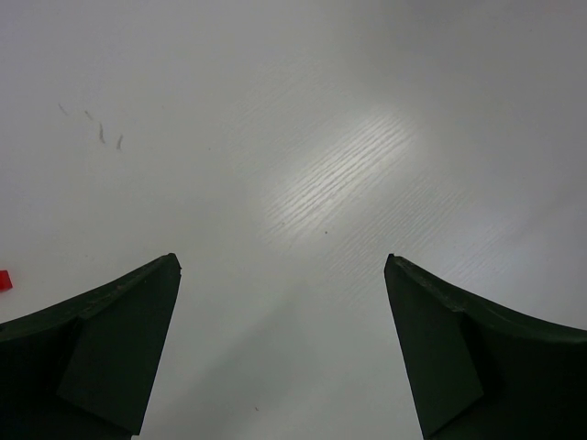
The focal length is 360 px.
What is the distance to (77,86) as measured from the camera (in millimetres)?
316

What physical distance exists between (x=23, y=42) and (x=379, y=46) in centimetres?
32.5

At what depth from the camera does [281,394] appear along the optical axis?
30.8cm

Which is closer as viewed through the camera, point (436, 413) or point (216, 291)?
point (436, 413)

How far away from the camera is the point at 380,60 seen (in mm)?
351

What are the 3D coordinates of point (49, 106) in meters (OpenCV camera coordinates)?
(-0.216, -0.100, 0.311)

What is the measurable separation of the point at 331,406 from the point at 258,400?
64mm

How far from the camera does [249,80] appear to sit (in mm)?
334

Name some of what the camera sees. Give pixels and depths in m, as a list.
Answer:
- white table (321, 110): 0.338 m

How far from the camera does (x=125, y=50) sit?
32.4 cm

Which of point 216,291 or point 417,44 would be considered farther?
point 417,44

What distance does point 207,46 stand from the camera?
0.333 m

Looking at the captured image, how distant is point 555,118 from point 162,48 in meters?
0.394

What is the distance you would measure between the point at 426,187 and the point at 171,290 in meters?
0.272

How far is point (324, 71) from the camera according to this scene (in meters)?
0.343

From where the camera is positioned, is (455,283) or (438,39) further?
(438,39)

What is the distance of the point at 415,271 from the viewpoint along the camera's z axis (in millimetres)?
121

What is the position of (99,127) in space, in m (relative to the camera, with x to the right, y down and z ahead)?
(-0.174, -0.082, 0.314)
